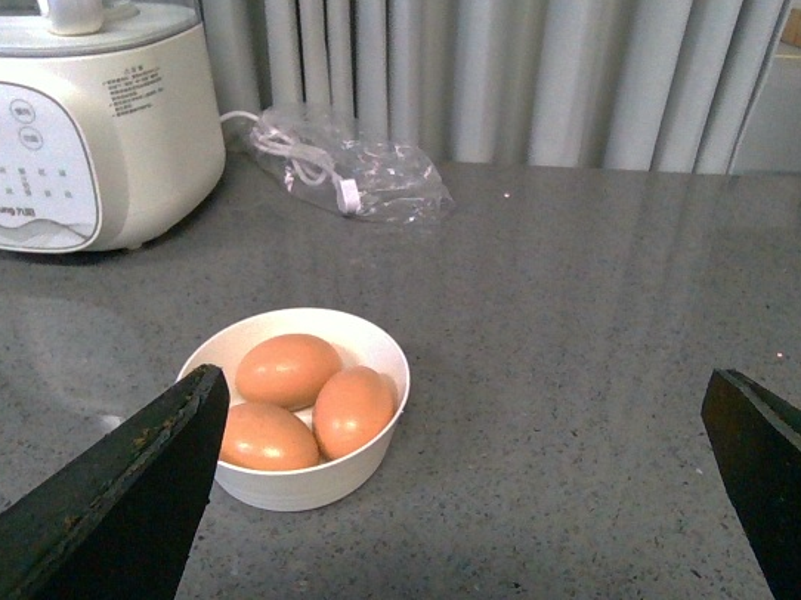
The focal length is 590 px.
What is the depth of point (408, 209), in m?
0.556
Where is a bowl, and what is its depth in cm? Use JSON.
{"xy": [296, 489], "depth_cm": 26.2}
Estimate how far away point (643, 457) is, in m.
0.318
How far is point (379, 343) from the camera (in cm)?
33.2
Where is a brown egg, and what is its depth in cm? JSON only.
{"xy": [285, 370], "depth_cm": 31.6}
